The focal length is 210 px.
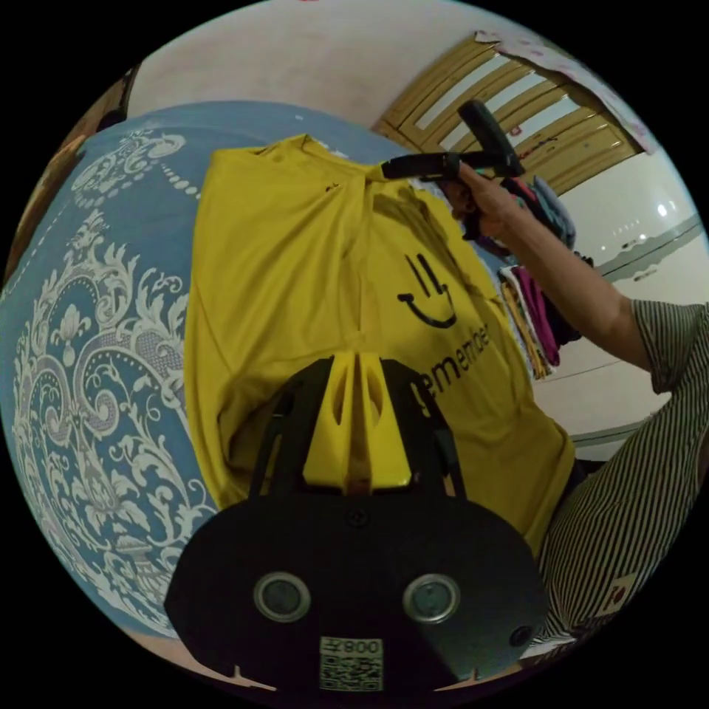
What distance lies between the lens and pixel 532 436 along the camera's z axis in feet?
1.29

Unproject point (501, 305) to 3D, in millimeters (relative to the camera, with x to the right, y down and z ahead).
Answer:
(469, -179, 578)

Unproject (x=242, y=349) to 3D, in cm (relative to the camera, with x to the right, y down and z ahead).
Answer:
(-11.3, -1.0, 18.4)

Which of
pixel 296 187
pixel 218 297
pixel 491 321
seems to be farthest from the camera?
pixel 491 321

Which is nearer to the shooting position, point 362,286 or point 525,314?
point 362,286

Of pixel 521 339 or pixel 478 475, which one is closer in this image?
pixel 478 475

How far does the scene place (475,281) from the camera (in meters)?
0.52

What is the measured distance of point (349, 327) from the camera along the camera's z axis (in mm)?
261

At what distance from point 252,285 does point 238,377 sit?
3.99 inches

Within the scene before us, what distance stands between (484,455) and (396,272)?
1.295 feet

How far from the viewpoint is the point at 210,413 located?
0.16 m

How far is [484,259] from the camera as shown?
683 millimetres

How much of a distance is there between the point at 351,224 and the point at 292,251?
0.474ft

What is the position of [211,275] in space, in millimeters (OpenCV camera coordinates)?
(-161, -93, 183)

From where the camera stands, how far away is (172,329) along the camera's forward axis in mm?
164

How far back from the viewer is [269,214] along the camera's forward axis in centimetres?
23.3

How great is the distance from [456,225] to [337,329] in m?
0.64

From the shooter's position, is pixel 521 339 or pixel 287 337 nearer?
pixel 287 337

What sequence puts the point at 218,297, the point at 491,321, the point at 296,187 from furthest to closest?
the point at 491,321 > the point at 296,187 > the point at 218,297

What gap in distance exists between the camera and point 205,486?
0.478 ft

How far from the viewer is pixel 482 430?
36.0 centimetres

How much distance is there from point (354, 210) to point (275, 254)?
203 mm

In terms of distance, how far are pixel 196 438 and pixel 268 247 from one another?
22.6 centimetres
